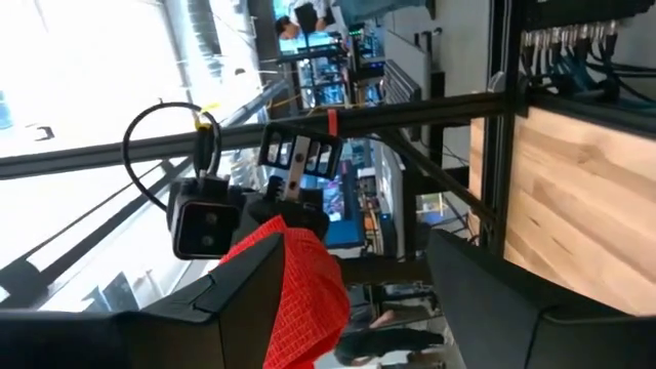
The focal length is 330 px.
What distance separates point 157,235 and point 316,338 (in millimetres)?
3625

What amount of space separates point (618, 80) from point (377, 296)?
157.94 inches

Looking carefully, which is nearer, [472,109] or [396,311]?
[472,109]

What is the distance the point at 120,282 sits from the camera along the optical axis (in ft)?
6.948

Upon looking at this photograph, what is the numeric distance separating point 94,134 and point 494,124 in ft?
9.608

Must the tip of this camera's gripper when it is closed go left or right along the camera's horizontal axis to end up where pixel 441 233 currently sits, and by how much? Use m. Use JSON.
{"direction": "right", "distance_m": 0.024}

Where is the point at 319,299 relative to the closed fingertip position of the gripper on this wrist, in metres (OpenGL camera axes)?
(-0.015, -0.026, -0.025)

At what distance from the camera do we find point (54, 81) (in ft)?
7.409

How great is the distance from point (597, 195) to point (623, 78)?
0.279 metres

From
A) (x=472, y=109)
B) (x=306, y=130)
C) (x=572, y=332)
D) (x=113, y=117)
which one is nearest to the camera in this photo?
(x=572, y=332)

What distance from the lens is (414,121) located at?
1.848 feet

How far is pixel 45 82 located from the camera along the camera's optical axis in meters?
2.181

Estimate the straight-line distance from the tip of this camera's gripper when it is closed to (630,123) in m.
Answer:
0.397

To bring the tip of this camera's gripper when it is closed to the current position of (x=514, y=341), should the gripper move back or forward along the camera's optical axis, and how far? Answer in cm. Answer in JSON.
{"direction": "back", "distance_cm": 4.1}

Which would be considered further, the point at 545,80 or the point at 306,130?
the point at 545,80

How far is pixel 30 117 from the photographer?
204.2 cm

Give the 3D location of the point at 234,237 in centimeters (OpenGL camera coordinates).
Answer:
(-7.6, -3.9, -26.0)

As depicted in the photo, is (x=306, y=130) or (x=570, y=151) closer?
(x=306, y=130)

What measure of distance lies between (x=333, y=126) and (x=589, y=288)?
1.417 feet

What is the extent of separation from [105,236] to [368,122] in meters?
1.582

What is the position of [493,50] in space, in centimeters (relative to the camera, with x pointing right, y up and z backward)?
(28.1, 23.7, -56.8)

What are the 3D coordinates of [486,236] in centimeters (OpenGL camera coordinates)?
(32.9, -10.2, -69.8)

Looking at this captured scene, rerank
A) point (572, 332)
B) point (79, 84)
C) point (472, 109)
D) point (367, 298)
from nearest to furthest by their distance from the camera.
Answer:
1. point (572, 332)
2. point (472, 109)
3. point (79, 84)
4. point (367, 298)

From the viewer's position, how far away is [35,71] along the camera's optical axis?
2.116 m

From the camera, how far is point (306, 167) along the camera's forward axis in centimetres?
24.4

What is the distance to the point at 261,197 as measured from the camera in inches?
9.68

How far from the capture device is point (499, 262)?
0.077m
